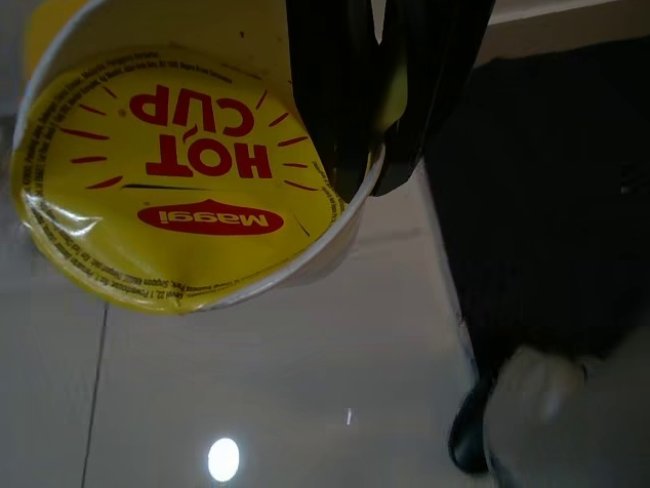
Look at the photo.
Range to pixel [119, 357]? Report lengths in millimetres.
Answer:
608 millimetres
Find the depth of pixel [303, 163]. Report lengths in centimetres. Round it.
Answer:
14 centimetres
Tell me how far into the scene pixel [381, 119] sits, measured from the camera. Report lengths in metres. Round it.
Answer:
0.07 metres
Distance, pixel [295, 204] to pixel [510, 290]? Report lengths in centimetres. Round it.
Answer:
52 centimetres
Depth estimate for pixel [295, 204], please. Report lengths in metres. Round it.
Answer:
0.13 metres
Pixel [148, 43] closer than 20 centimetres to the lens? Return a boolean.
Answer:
true
